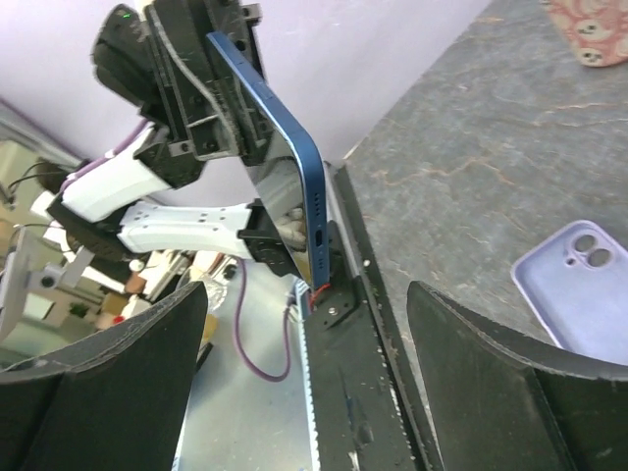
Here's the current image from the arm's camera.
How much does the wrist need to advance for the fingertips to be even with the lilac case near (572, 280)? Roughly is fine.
9 cm
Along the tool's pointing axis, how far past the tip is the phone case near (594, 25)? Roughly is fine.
28 cm
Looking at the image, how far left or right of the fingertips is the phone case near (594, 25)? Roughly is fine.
25 cm to the right
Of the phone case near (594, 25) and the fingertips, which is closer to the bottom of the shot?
the fingertips
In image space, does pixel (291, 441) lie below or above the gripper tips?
below
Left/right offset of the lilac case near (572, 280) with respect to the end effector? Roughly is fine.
21 cm to the right
